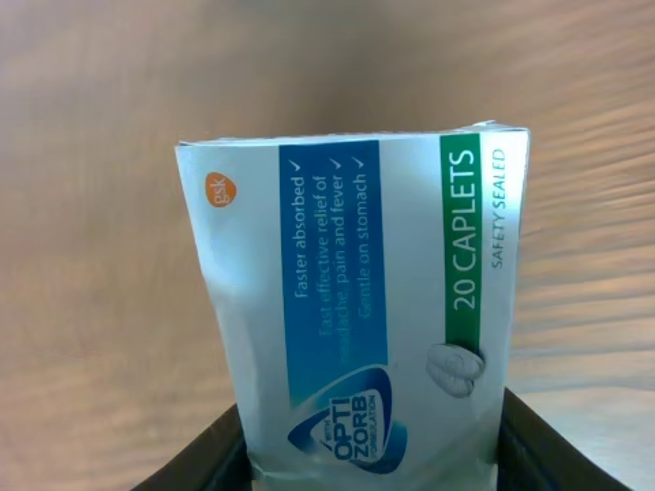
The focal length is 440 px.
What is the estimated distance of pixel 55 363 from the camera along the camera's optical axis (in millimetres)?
252

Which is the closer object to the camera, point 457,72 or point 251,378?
point 251,378

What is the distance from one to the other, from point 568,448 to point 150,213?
0.228 metres

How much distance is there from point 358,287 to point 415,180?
1.7 cm

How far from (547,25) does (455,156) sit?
7.48 inches

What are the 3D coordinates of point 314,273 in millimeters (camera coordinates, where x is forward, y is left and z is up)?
(64, 2, -4)

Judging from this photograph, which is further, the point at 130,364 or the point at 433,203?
the point at 130,364

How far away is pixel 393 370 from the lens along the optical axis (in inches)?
2.59

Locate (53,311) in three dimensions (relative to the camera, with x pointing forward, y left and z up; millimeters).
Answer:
(254, 148, -36)

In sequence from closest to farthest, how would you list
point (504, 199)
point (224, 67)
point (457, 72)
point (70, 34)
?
point (504, 199)
point (457, 72)
point (224, 67)
point (70, 34)

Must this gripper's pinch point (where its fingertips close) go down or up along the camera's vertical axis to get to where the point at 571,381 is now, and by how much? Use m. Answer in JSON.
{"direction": "down", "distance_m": 0.028}

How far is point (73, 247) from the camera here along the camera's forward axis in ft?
0.831

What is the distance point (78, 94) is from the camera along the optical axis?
0.257 metres

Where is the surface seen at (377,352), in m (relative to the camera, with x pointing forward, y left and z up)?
(0.065, -0.007, -0.016)

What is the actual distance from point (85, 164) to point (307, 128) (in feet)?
0.414

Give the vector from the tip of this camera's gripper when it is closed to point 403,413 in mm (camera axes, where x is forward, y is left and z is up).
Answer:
(-28, -4, 8)

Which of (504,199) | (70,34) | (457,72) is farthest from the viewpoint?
(70,34)

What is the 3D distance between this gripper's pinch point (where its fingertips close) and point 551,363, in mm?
138

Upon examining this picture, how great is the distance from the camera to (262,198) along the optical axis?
0.063 meters

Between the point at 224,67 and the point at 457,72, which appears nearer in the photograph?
the point at 457,72

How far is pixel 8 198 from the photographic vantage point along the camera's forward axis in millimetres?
264

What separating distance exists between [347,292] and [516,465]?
0.038 m

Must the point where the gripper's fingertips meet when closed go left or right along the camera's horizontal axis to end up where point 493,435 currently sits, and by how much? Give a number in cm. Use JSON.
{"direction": "right", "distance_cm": 1.9}

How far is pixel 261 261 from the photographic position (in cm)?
6.4

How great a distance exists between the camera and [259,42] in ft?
0.769

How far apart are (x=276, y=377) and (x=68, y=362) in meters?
0.229

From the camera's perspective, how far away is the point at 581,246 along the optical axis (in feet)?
0.633
